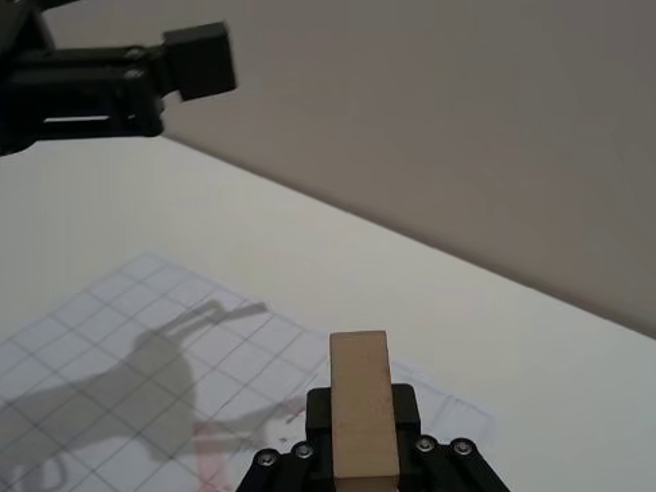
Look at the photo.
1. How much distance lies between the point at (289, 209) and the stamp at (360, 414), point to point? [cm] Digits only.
30.5
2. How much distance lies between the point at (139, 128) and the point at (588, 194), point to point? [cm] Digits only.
25.8
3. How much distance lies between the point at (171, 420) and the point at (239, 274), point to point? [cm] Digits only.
12.1
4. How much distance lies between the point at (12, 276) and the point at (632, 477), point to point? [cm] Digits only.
43.2
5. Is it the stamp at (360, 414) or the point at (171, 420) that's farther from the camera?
point at (171, 420)
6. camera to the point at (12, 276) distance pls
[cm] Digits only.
41.0
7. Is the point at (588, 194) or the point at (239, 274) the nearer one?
point at (588, 194)
